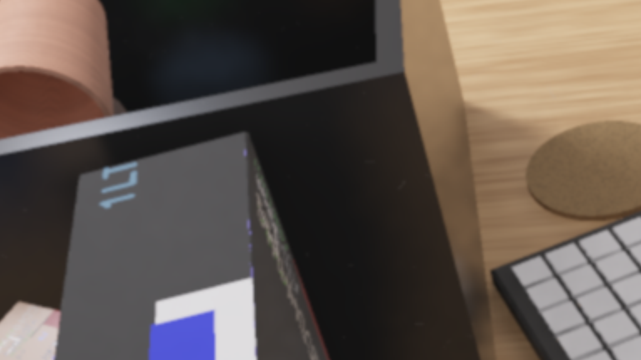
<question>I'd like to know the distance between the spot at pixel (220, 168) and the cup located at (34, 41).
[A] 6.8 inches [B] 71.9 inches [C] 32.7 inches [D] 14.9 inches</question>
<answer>A</answer>
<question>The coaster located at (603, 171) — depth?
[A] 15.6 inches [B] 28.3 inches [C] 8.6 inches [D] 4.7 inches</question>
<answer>B</answer>
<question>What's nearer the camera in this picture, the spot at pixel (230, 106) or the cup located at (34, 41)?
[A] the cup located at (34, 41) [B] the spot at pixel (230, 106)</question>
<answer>B</answer>
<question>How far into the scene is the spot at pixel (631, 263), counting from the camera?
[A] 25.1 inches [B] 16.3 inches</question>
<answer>A</answer>
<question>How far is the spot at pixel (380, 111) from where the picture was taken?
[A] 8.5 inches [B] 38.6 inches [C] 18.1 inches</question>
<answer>C</answer>
